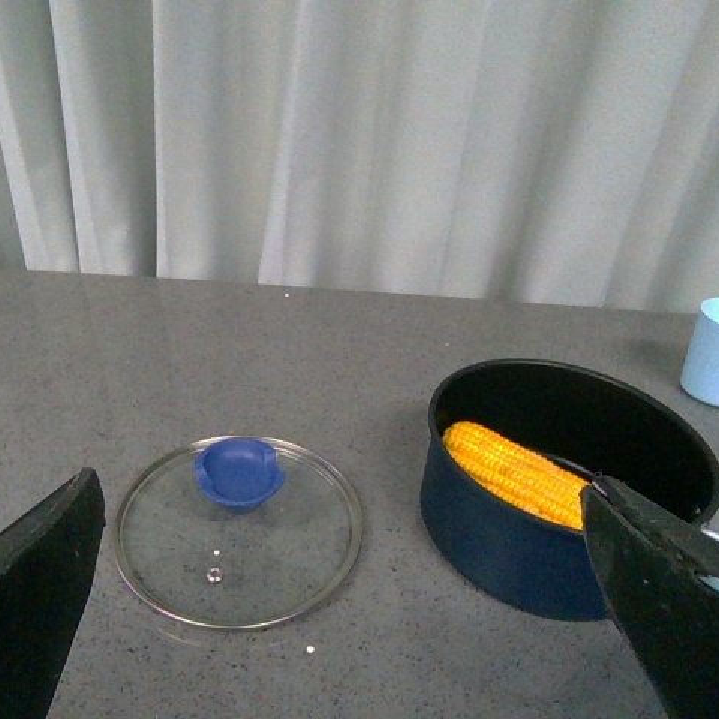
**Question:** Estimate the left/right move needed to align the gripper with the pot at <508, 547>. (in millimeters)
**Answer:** right 119 millimetres

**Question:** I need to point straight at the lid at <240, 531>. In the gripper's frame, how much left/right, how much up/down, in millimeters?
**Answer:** left 37 millimetres, down 229 millimetres

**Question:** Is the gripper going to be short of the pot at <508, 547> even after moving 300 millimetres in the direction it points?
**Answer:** no

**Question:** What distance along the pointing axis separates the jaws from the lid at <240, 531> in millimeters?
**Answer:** ~219 millimetres

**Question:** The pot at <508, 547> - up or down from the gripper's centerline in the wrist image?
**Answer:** down

